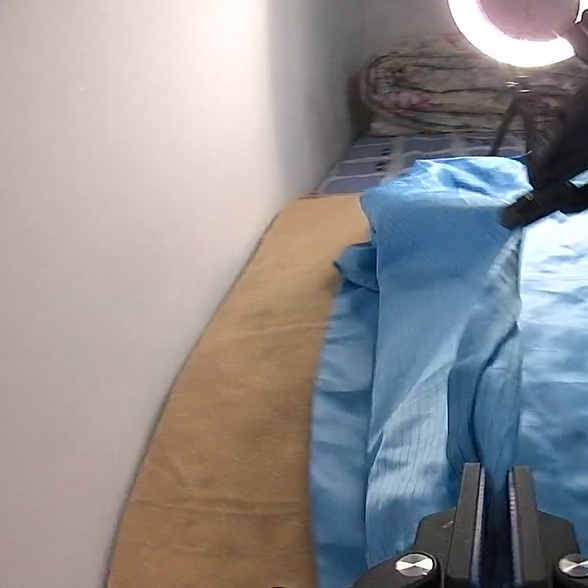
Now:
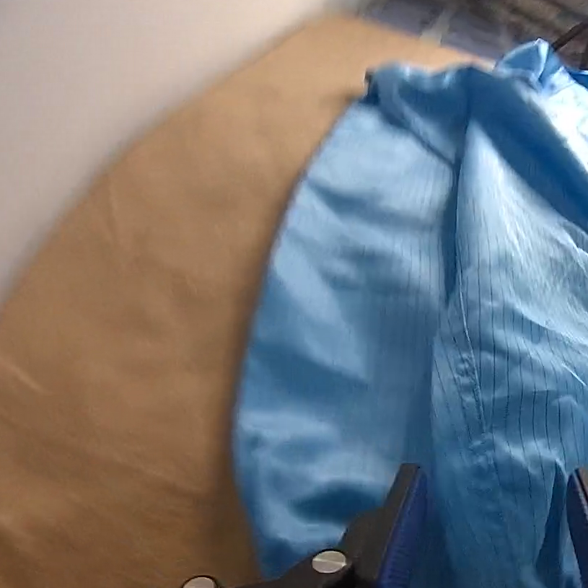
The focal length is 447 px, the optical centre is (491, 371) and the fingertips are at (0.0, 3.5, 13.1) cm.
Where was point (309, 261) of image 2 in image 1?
[341, 463]
